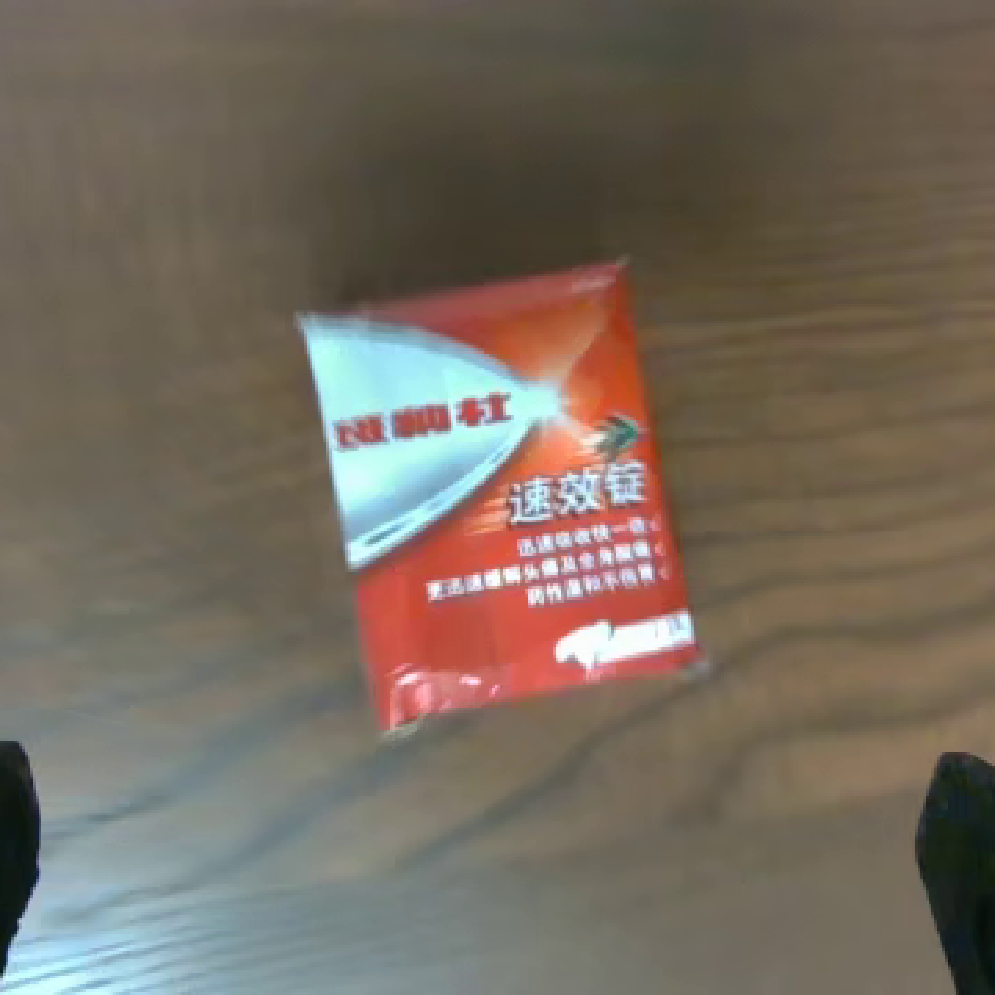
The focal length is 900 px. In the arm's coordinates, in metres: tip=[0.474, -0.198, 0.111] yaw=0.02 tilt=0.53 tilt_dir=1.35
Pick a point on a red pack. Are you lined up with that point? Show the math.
Red pack: at (479, 382)
Going straight down, the gripper lands at: (417, 702)
Offset right in the image: about 0.011 m
Offset up in the image: about 0.065 m
Image right, in the arm's axes = (cos(yaw), sin(yaw)) = (cos(0.02), sin(0.02)) = (1.000, 0.020)
Image up, in the arm's axes = (-sin(yaw), cos(yaw)) = (-0.020, 1.000)
Move = offset right * image right + offset up * image up = 0.011 * (1.000, 0.020) + 0.065 * (-0.020, 1.000) = (0.010, 0.065) m
Target = tip + move = (0.474, -0.198) + (0.010, 0.065) = (0.484, -0.133) m
Length of the move = sqrt(0.010^2 + 0.065^2) = 0.066 m
Lined up (within 0.02 m)? 0.066 >= 0.02, so no
